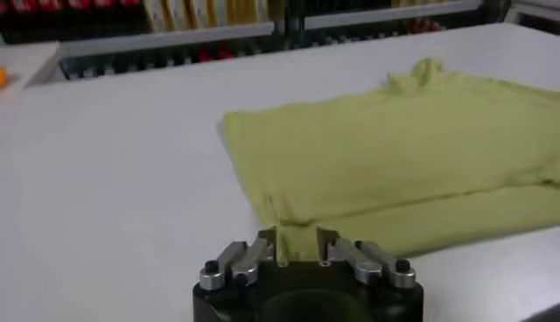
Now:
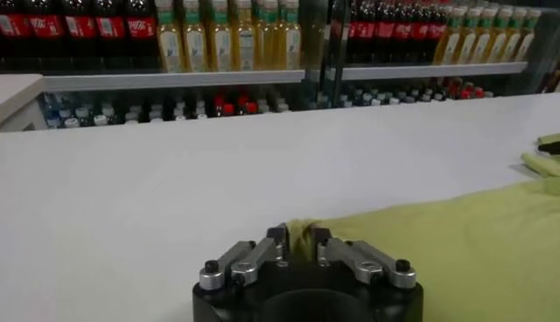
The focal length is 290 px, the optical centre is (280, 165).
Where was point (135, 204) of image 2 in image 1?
[143, 115]
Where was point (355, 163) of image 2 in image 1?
[279, 87]
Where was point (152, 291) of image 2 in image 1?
[157, 147]
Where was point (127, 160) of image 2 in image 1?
[135, 94]
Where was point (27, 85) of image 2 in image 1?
[52, 52]
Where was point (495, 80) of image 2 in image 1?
[458, 18]
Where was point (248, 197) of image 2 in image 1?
[208, 108]
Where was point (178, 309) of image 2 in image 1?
[169, 152]
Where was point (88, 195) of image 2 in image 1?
[116, 113]
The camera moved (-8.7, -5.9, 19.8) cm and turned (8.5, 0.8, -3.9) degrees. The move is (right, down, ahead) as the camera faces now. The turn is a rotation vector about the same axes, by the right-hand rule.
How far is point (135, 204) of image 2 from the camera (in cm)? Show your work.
Match in image 1: (143, 115)
Lens distortion: small
Corrected for the turn = (143, 115) rotated by (-8.5, -0.8, 3.9) degrees = (143, 149)
Shift in y = 149 - 204 = -55 px
Pixels from centre = 149 - 165 = -16 px
Depth = (focal length * move down - pixels from centre * move ahead) / shift = (290 * (-5.9) - (-16) * 19.8) / (-55) = (-1711 - (-316.8)) / (-55) = -1394.2 / (-55) = 25.3 cm
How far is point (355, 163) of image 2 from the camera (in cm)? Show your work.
Match in image 1: (279, 87)
Lens distortion: small
Corrected for the turn = (279, 87) rotated by (-8.5, -0.8, 3.9) degrees = (279, 132)
Shift in x = 279 - 355 = -76 px
Pixels from centre = 279 - 280 = -1 px
Depth = (focal length * move right - pixels from centre * move ahead) / shift = (290 * (-8.7) - (-1) * 19.8) / (-76) = (-2523 - (-19.8)) / (-76) = -2503.2 / (-76) = 32.9 cm
